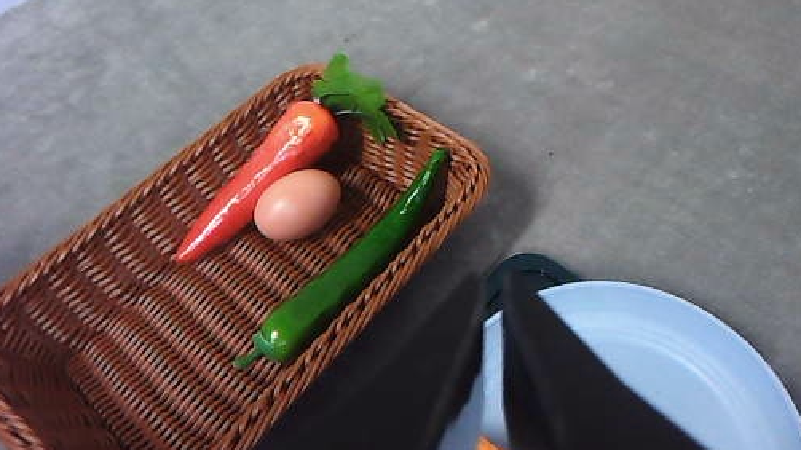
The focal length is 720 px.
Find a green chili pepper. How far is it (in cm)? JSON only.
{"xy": [302, 315], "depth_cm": 42.4}
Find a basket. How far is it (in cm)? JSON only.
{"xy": [102, 377], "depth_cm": 45.2}
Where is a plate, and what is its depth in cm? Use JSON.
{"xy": [670, 350], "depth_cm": 41.9}
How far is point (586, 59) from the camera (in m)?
0.619
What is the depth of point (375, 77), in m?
0.631
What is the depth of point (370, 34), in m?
0.672
